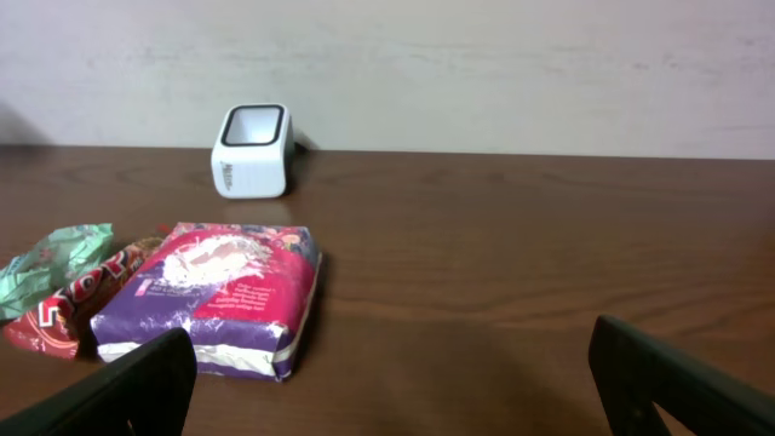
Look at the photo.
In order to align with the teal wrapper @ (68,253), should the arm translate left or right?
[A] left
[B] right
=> [A]
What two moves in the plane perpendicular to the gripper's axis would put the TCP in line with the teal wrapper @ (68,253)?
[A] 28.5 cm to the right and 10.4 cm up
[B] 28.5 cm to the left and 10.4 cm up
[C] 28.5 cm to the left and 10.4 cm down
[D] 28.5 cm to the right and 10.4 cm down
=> [C]
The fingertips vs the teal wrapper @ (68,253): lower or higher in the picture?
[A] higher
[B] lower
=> [B]
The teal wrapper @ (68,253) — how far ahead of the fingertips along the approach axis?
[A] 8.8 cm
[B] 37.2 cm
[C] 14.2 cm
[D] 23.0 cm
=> [D]
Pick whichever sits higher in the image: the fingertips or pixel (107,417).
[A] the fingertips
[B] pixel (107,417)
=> [A]
